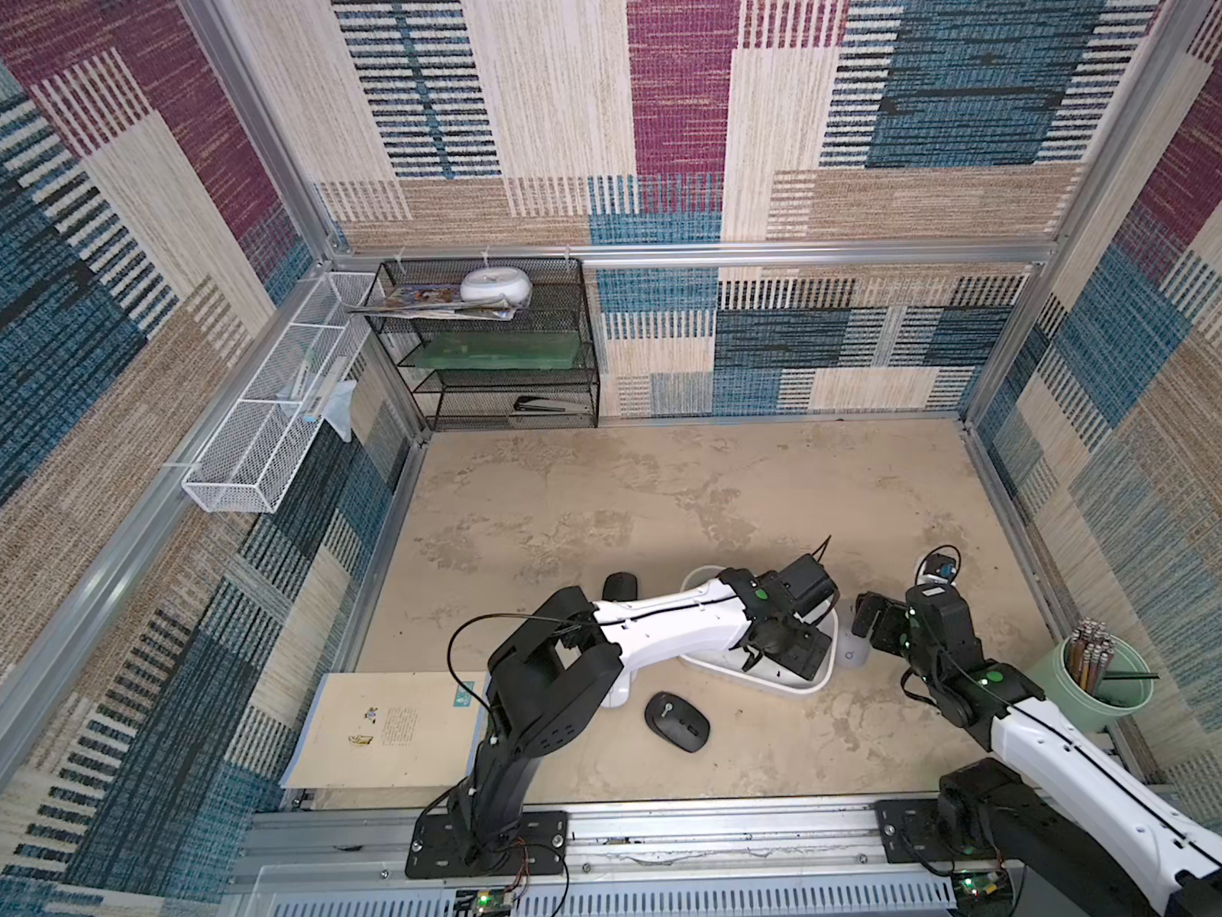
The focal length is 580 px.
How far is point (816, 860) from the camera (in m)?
0.74
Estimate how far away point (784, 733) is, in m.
0.84
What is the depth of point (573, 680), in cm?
48.3
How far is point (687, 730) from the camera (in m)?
0.82
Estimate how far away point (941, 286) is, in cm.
103.5
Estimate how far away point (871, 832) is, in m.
0.76
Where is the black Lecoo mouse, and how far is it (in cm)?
(670, 717), 82.8 cm
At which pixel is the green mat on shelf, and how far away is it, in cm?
(460, 351), 99.8 cm
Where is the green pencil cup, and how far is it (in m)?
(1073, 665), 0.749 m
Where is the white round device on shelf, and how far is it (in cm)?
(510, 288), 89.9 cm
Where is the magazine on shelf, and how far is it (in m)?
(434, 300), 0.935 m
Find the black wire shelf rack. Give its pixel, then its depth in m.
(473, 345), 0.998 m
